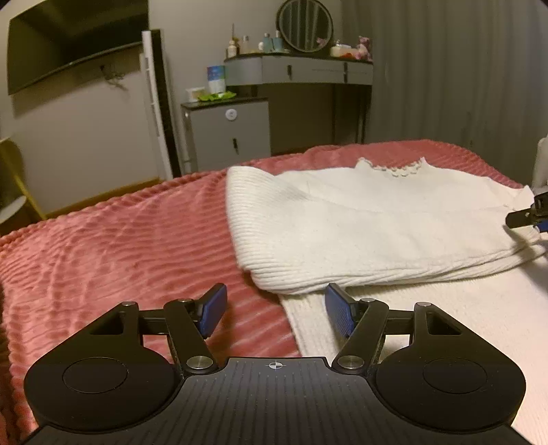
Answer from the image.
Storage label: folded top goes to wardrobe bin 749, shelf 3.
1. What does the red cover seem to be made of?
Woven or textured fabric
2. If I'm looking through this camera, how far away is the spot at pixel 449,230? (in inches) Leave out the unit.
9.0
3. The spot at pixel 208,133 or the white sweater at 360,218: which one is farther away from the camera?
spot at pixel 208,133
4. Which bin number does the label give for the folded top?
Bin 749
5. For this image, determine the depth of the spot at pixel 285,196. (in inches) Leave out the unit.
9.0
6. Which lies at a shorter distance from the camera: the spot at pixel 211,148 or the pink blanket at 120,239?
pink blanket at 120,239
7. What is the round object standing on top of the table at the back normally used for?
It is a mirror, used for looking at your own reflection.
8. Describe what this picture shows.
A black gripper is in front of a white garment lying partly folded on a red cover, with a dressing table, a round mirror and a wall-mounted screen in the background.
